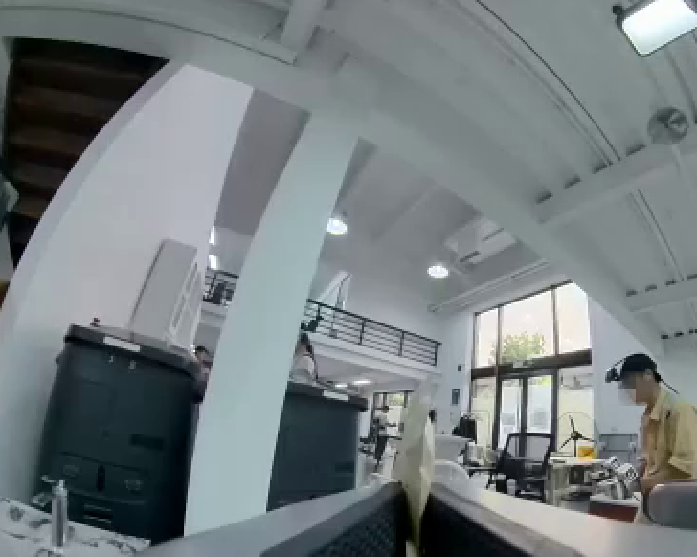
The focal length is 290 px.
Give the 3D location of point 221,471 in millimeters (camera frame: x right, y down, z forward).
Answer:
(-345, 462, 620)

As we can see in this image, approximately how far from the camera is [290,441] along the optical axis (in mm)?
969

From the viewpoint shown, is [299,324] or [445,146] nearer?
[299,324]

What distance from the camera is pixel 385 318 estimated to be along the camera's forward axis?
7.009m

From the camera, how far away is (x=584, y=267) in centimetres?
194.4

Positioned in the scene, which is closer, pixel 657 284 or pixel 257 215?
pixel 657 284

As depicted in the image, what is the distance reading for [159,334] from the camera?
6.036 ft

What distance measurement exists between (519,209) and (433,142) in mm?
740

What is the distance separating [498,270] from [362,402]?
18.489 ft

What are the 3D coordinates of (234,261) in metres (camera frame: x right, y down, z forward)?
(-2.545, -0.428, 6.614)

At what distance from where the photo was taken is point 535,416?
4.325 metres

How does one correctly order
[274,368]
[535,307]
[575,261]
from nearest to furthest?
[274,368], [575,261], [535,307]

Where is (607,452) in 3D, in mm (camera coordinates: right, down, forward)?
(3835, 2499, 2691)

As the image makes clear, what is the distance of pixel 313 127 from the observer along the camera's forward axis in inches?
45.12

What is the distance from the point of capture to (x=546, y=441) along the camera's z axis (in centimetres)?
162.2

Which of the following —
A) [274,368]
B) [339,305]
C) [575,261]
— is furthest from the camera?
[339,305]

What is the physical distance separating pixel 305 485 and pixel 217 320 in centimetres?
489.2

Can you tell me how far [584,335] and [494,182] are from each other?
4.363 m

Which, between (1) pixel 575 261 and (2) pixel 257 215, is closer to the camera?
(1) pixel 575 261

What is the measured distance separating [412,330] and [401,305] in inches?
28.03

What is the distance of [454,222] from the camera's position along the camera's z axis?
218.07 inches

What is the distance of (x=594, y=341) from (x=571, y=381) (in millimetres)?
867

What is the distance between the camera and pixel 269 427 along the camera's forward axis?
0.712 meters
